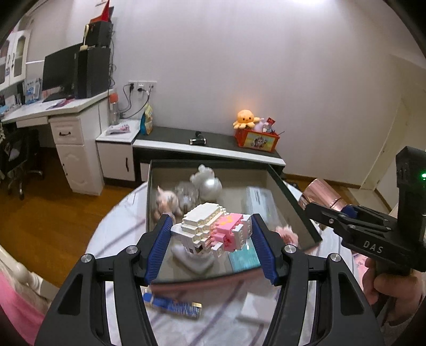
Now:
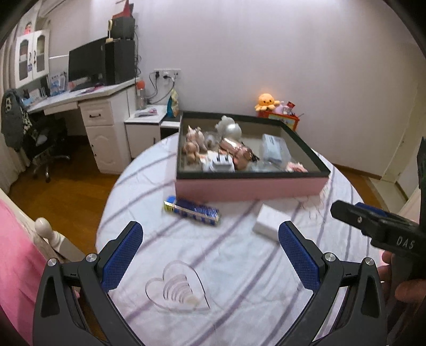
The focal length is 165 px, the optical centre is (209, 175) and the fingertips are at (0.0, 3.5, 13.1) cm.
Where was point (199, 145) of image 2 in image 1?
[173, 212]
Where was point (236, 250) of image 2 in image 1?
[220, 339]
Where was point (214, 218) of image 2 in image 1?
[196, 315]
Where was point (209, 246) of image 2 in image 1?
[193, 339]
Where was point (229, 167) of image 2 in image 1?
[207, 261]
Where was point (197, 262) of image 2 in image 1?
out of view
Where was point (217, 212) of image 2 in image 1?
[198, 308]
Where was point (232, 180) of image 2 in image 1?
[213, 280]
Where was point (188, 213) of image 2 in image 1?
[167, 311]
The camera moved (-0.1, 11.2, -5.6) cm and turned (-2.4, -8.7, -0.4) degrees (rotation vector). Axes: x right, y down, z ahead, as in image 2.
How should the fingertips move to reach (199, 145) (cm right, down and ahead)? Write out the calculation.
Match in image 1: (173, 212)
Lens distortion: small
With the camera's turn undone = (173, 212) rotated by (2.4, 8.7, 0.4) degrees = (199, 204)
Disparity in y = 204 − 145 = 59 px
Pixels from centre = 204 − 175 = 29 px
Depth = (focal length × move down − pixels from centre × move ahead) ÷ disparity = (165 × 11.2 − 29 × (-5.6)) ÷ 59 = (1848 − (-162.4)) ÷ 59 = 2010.4 ÷ 59 = 34.1 cm
Right of the camera = (x − centre x) × depth ÷ focal length = (199 − 209) × 34.1 ÷ 165 = -2.1 cm
Down from the camera = (y − centre y) × depth ÷ focal length = (145 − 175) × 34.1 ÷ 165 = -6.2 cm
Offset = (right, down, depth) − fingertips = (-2.1, -6.2, 34.1) − (0.0, 3.5, 13.1) = (-2.1, -9.7, 21.0) cm
Would the fingertips close on that exact spot? no
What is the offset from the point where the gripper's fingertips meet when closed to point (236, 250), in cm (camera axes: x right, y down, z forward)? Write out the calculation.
Match in image 1: (220, 339)
Lens distortion: too large to triangulate
Depth by eye ≈ 19.0 cm
Right of the camera ≈ 3.4 cm
Down from the camera ≈ 9.5 cm
Offset = (right, down, depth) − fingertips = (3.4, 9.5, 19.0) − (0.0, 3.5, 13.1) = (3.4, 6.0, 5.9) cm
Would the fingertips close on that exact spot? no
